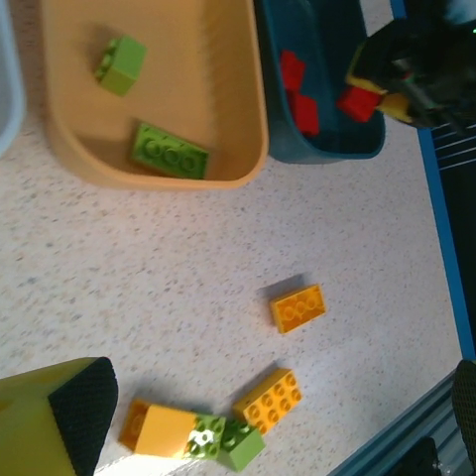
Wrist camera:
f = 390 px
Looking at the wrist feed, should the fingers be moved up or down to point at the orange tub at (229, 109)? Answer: up
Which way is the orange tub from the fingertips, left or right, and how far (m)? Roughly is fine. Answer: left by 0.05m
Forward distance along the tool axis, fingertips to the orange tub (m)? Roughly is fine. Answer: 0.30m
